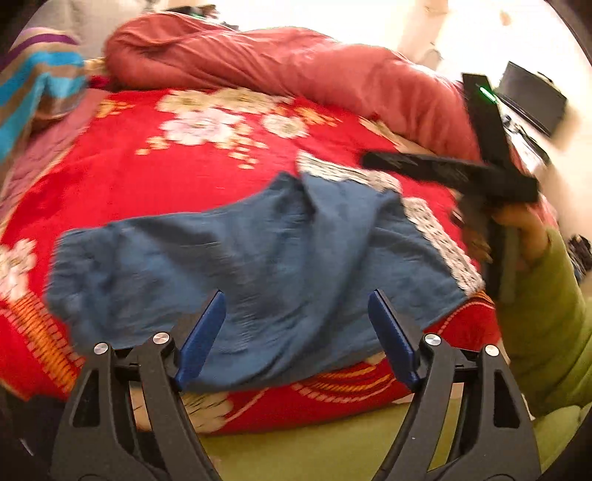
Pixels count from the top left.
Operator: The point at x=319, y=95 further away than the point at x=269, y=228?
(A) No
(B) Yes
Robot: (B)
Operator: The point at x=389, y=404 further away than the point at x=357, y=69?
(A) No
(B) Yes
Robot: (A)
Operator: The point at x=273, y=347 further away than the point at x=468, y=342?
(A) No
(B) Yes
Robot: (A)
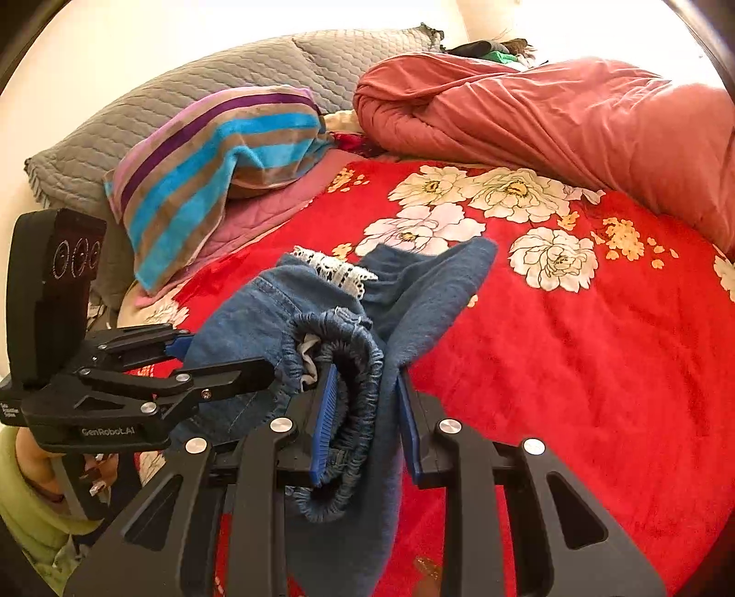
Operator: The point at x=344, y=197 further away than the point at x=538, y=305?
(A) No
(B) Yes
Robot: (B)
Operator: The point at x=137, y=244 further away than the point at x=409, y=321?
(A) No
(B) Yes
Robot: (B)
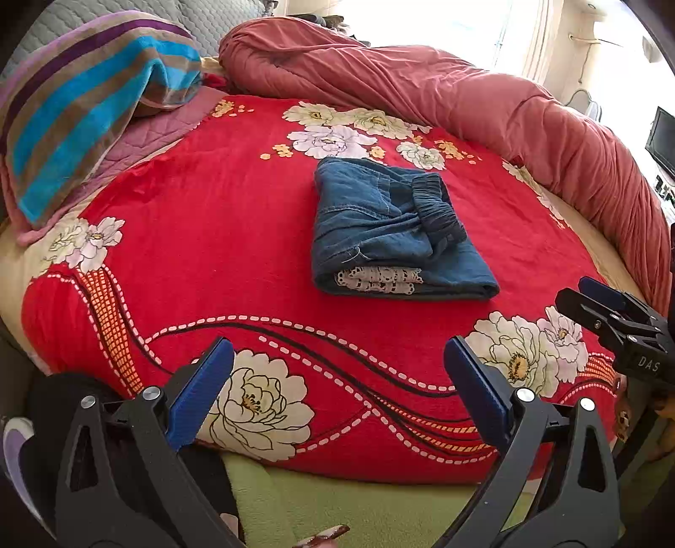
Operator: The point at x=194, y=99 further away than the point at x=307, y=490?
(A) Yes
(B) No
Robot: (A)
Operator: The point at x=378, y=437 further away than the point at x=304, y=87?
(A) Yes
(B) No
Robot: (B)
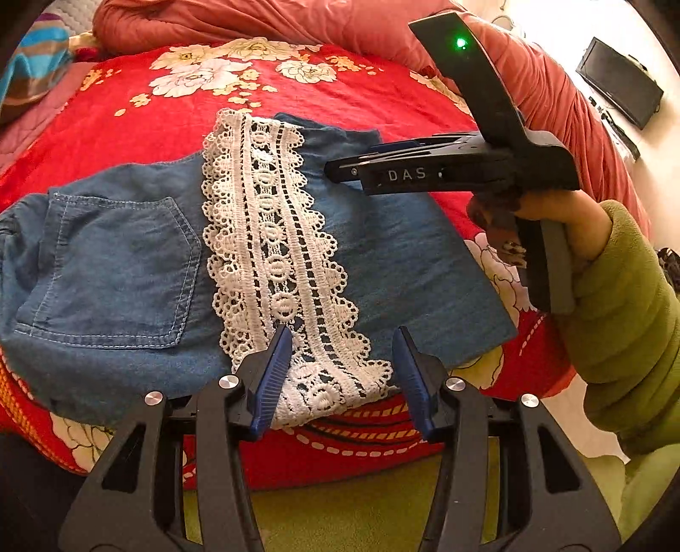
Operator: The point at x=193, y=468 further away than the point at x=333, y=139?
(A) Yes
(B) No
Robot: (B)
Operator: The point at x=497, y=274 further away than the point at x=351, y=433?
(A) No
(B) Yes
Robot: (B)
